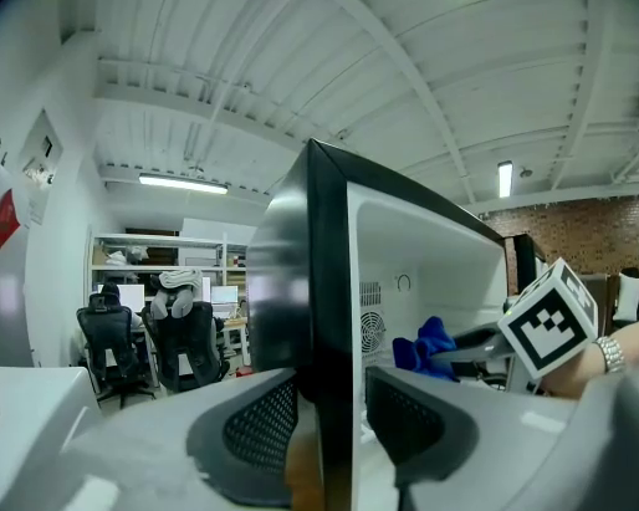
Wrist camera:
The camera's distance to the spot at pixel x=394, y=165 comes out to 2.62 metres.
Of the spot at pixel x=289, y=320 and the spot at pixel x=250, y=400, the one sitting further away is the spot at pixel x=289, y=320.
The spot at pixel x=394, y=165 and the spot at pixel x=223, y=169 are 2.57 metres apart.
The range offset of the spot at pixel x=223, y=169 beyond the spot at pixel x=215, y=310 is 0.44 metres.
